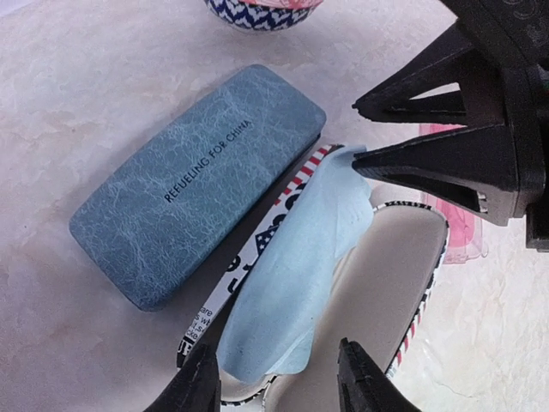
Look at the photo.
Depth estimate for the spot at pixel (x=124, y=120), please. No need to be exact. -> 19cm.
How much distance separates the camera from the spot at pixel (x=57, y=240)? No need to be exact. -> 15cm.
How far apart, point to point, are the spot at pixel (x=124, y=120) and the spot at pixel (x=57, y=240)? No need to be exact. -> 9cm.
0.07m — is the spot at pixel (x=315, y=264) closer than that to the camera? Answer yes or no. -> No.
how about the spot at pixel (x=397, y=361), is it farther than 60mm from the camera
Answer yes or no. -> Yes.
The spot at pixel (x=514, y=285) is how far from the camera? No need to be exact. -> 23cm.
